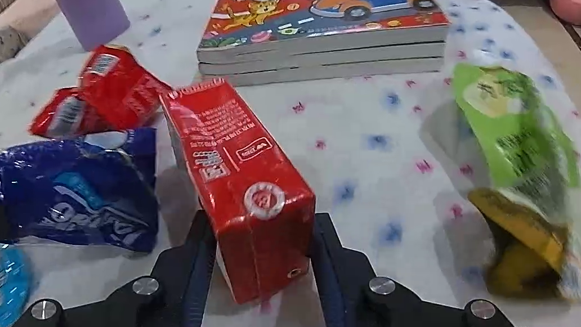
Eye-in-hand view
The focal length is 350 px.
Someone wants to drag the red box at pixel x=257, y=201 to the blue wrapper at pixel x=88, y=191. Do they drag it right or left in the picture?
left
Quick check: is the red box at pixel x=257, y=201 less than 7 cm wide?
yes
